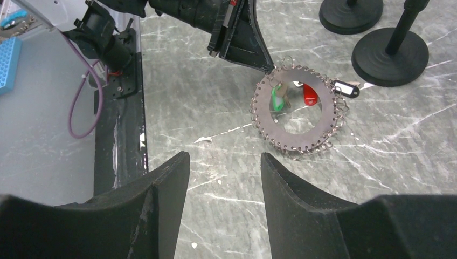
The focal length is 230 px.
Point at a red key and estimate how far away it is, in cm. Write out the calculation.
Position in the image: (310, 95)
Endpoints: (310, 87), (311, 105)
Apparent size = √((311 - 310)² + (105 - 87)²) = 18 px
Real size ≈ 3.2 cm
Depth = focal length · real size / apparent size = 230 · 3.2 / 18 = 40.9 cm
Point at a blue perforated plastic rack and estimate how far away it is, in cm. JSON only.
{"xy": [12, 43], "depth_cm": 70.6}
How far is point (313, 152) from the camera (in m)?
0.37
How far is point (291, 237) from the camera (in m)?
0.07
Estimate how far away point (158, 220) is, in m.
0.09
